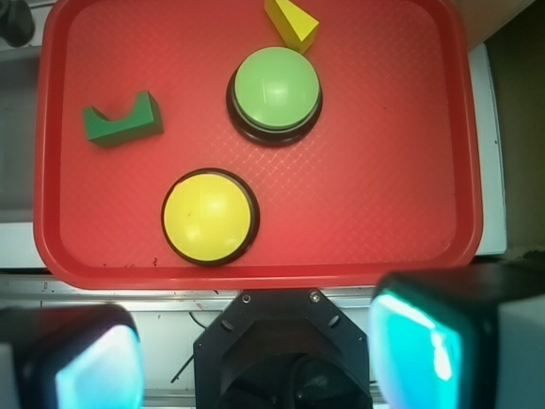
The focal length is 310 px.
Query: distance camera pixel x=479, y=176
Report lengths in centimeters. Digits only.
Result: 28.6
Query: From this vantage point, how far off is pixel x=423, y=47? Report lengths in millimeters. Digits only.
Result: 307
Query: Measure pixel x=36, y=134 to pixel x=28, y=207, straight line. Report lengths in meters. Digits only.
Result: 0.070
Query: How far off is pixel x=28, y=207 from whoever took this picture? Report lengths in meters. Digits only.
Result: 0.270
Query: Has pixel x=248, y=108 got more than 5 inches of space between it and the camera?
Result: yes
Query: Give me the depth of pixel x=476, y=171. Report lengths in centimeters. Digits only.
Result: 28.6
